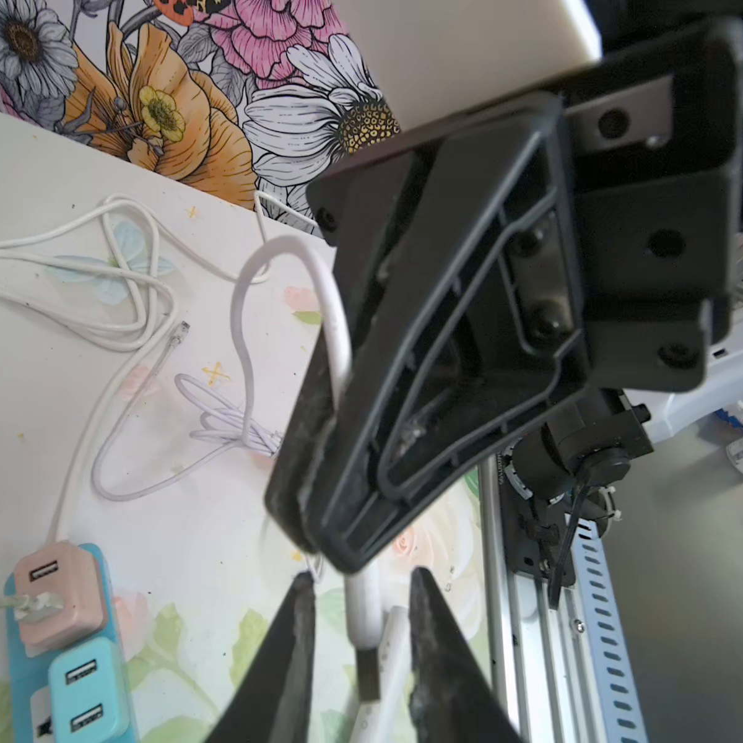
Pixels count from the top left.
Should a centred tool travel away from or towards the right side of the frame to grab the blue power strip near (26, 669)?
away from
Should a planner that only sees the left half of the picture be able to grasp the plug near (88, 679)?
yes
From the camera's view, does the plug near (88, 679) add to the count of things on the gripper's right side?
no
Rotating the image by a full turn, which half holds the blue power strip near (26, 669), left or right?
left
